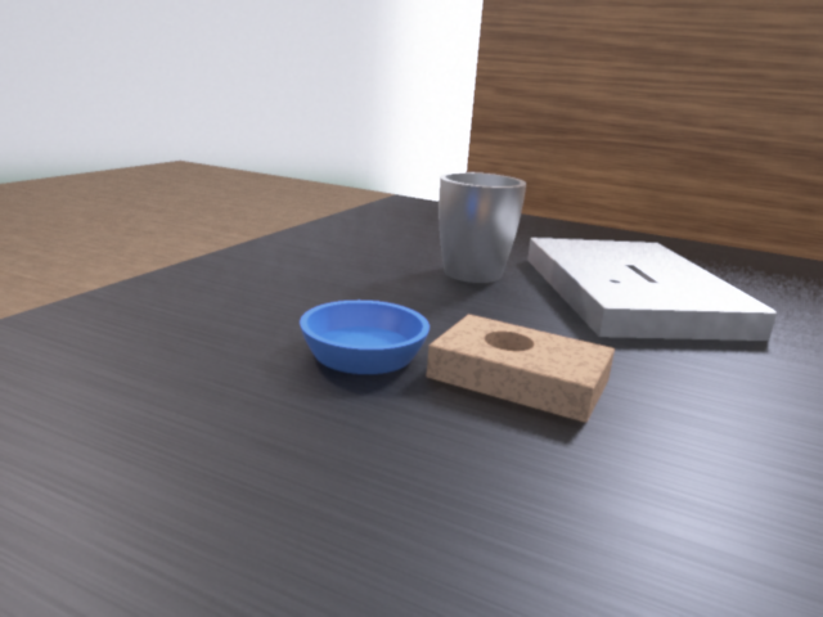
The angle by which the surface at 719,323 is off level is 90 deg.
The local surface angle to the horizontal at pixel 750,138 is 90 deg.
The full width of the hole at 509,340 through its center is 1.9 centimetres.
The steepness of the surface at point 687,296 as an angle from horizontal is 0 deg.
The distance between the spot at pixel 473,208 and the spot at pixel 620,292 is 8.4 centimetres.
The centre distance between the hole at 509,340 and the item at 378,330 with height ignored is 5.6 centimetres.
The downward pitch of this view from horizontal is 21 deg.
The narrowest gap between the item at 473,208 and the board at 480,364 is 8.1 centimetres.
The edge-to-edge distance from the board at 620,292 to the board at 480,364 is 4.3 centimetres.
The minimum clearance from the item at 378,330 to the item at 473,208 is 8.2 centimetres.
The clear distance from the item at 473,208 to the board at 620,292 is 2.1 centimetres.
